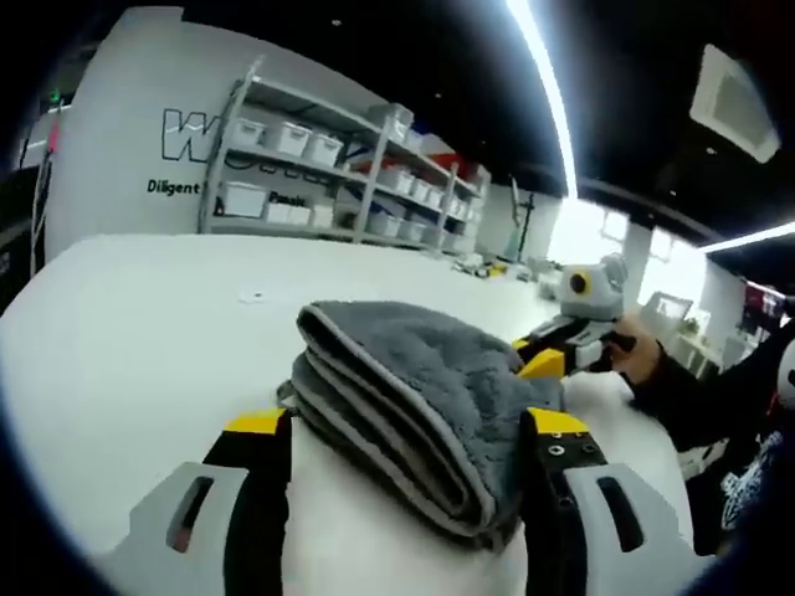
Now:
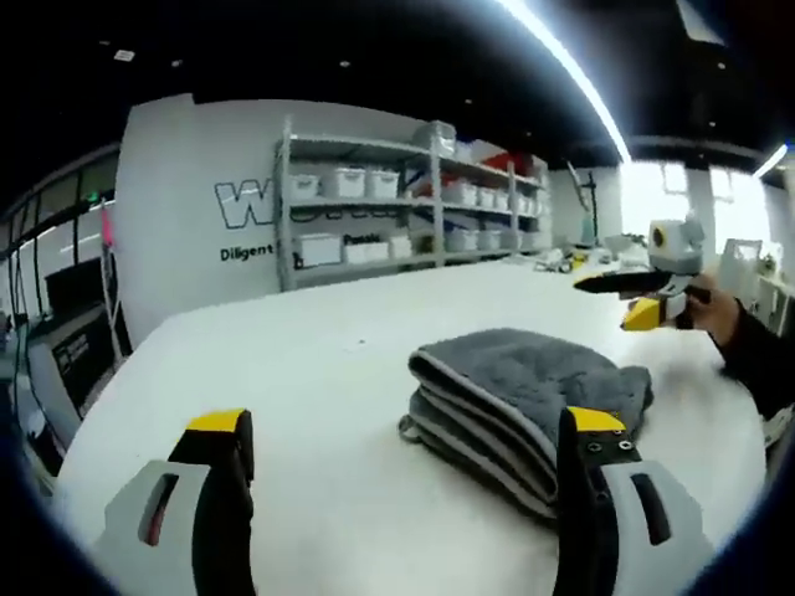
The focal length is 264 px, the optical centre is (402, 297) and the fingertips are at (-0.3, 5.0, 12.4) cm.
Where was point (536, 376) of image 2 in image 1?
[442, 361]
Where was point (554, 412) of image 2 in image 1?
[463, 408]
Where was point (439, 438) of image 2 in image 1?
[320, 414]
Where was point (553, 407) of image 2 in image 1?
[460, 402]
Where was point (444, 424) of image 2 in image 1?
[327, 397]
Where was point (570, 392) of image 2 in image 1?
[478, 388]
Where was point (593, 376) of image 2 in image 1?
[505, 376]
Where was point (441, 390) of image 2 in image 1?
[330, 357]
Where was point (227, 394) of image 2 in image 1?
[114, 328]
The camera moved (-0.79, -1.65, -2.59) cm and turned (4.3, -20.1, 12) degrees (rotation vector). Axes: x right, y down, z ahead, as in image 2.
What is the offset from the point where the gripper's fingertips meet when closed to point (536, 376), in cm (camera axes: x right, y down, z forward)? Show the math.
Same point in image 1: (442, 361)
Lens distortion: too large to triangulate
Estimated depth ≈ 17.1 cm
Right of the camera ≈ 9.9 cm
Down from the camera ≈ 5.9 cm
From the fingertips = (right, down, depth) − fingertips = (9.9, 5.9, 17.1) − (-0.3, 5.0, 12.4) = (10.2, 0.9, 4.7) cm
Between the fingers? no
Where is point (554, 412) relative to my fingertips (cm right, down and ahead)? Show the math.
Same point in image 1: (463, 408)
Lens distortion: too large to triangulate
Estimated depth ≈ 13.2 cm
Right of the camera ≈ 9.4 cm
Down from the camera ≈ 7.2 cm
From the fingertips = (right, down, depth) − fingertips = (9.4, 7.2, 13.2) − (-0.3, 5.0, 12.4) = (9.7, 2.2, 0.8) cm
Between the fingers? no
